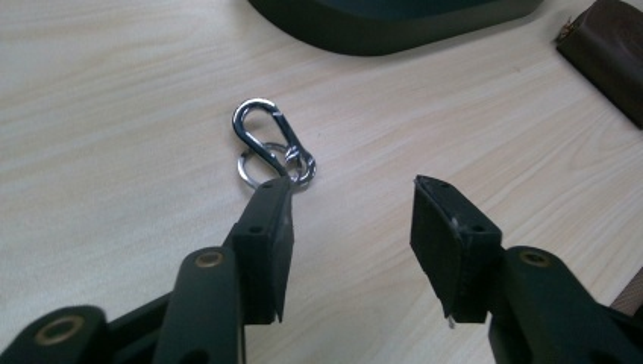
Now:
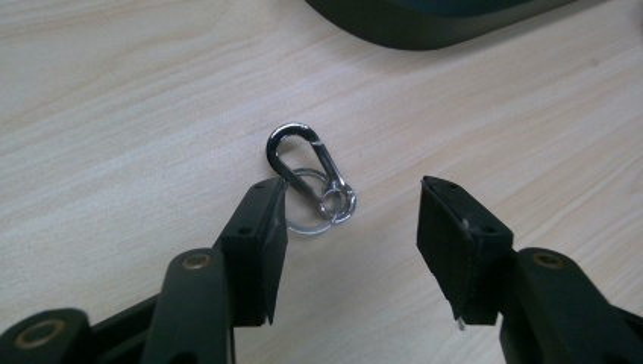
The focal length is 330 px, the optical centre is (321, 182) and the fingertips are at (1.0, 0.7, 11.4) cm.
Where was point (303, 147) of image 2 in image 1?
[268, 124]
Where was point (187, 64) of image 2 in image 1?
[165, 62]
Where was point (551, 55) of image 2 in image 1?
[479, 62]
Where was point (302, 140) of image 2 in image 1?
[265, 115]
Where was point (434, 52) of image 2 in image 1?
[378, 58]
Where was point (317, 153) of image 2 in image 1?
[279, 125]
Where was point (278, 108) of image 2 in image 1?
[244, 95]
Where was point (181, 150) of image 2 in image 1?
[158, 126]
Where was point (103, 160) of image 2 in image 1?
[86, 132]
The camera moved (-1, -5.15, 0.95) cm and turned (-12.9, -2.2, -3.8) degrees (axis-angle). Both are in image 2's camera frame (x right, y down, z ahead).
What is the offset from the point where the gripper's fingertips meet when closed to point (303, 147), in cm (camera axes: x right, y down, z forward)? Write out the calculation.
Same point in image 1: (268, 124)
Lens distortion: small
Without the rotation = (268, 124) rotated by (12.9, 2.2, 3.8) degrees = (285, 40)
Shift in y = 40 - 147 = -107 px
Pixels from centre = 40 - 182 = -142 px
Depth = (focal length · move down - pixels from centre · move ahead) / shift = (330 · (-5.15) - (-142) · 0.95) / (-107) = (-1699.5 - (-134.9)) / (-107) = -1564.6 / (-107) = 14.6 cm
Right of the camera = (x - centre x) · depth / focal length = (303 - 321) · 14.6 / 330 = -0.8 cm
Down from the camera = (y - centre y) · depth / focal length = (147 - 182) · 14.6 / 330 = -1.5 cm
Offset = (right, down, depth) - fingertips = (-0.8, -1.5, 14.6) - (1.0, 0.7, 11.4) = (-1.8, -2.2, 3.2) cm
Would closing now pinch that exact spot? no
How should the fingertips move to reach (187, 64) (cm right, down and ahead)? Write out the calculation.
Same point in image 1: (165, 62)
Lens distortion: small
Without the rotation = (165, 62) rotated by (12.9, 2.2, 3.8) degrees = (174, -39)
Shift in y = -39 - 64 = -103 px
Pixels from centre = -39 - 182 = -221 px
Depth = (focal length · move down - pixels from centre · move ahead) / shift = (330 · (-5.15) - (-221) · 0.95) / (-103) = (-1699.5 - (-209.95)) / (-103) = -1489.55 / (-103) = 14.5 cm
Right of the camera = (x - centre x) · depth / focal length = (187 - 321) · 14.5 / 330 = -5.9 cm
Down from the camera = (y - centre y) · depth / focal length = (64 - 182) · 14.5 / 330 = -5.2 cm
Offset = (right, down, depth) - fingertips = (-5.9, -5.2, 14.5) - (1.0, 0.7, 11.4) = (-6.9, -5.9, 3.1) cm
Would closing now pinch that exact spot? no
